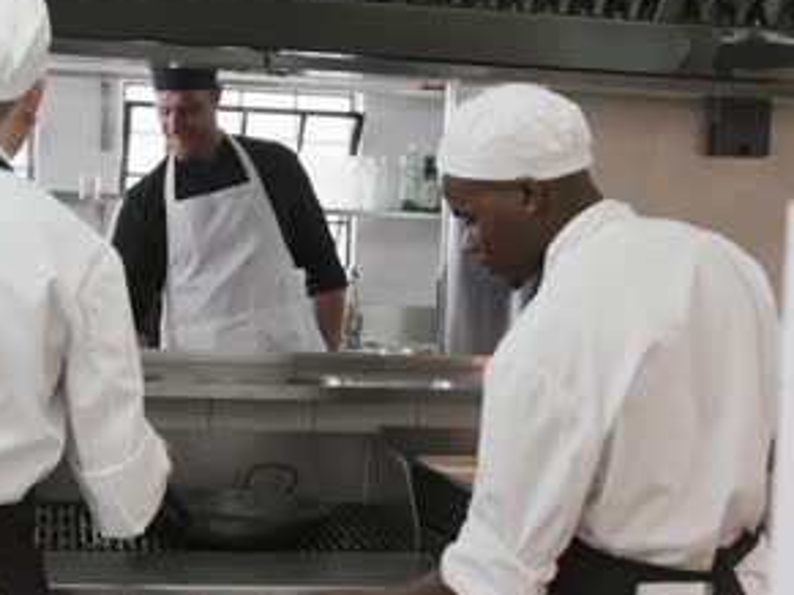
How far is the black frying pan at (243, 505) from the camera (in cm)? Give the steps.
Edges: (157, 517), (331, 508)
Actual span ≈ 30.5 cm
Apparent span = √((331 − 157)² + (517 − 508)²) = 174 px
Focal length ≈ 1320 px
Depth = focal length × actual span / apparent span = 1320 × 30.5 / 174 = 231.4 cm
